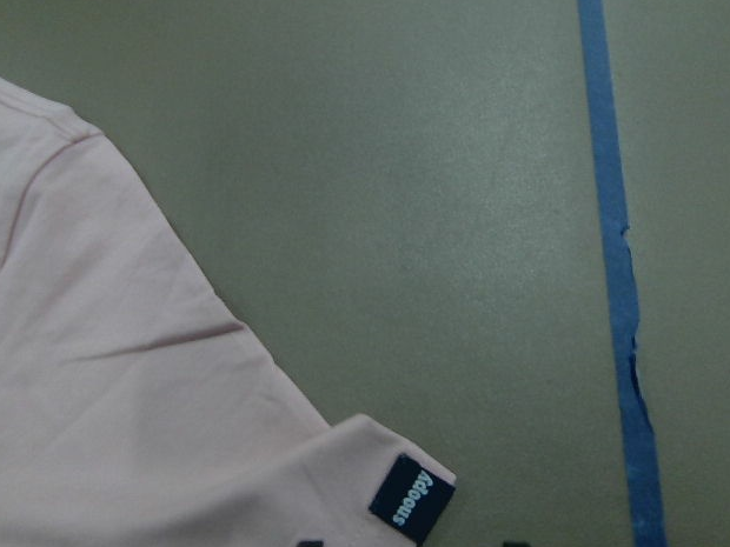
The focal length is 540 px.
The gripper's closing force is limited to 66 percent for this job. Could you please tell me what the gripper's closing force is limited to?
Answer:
66 percent
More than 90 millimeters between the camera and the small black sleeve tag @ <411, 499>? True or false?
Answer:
True.
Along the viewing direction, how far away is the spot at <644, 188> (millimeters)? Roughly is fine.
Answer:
About 201 millimeters.
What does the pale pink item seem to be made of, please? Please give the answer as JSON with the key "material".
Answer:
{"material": "soft woven or knitted fabric, possibly cotton"}
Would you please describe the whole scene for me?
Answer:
A pale pink garment lies on the left side of a plain greenish-grey surface, with a small dark label reading "snoopy" near its lower edge. A strip of blue tape with a torn edge runs down the right side. The surface between them is clear.
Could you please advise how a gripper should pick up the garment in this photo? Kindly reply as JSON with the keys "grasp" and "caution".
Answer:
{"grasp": "pinch a fold of the fabric gently and lift slowly", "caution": "avoid pulling on the sewn-on label or dragging the cloth across the surface"}
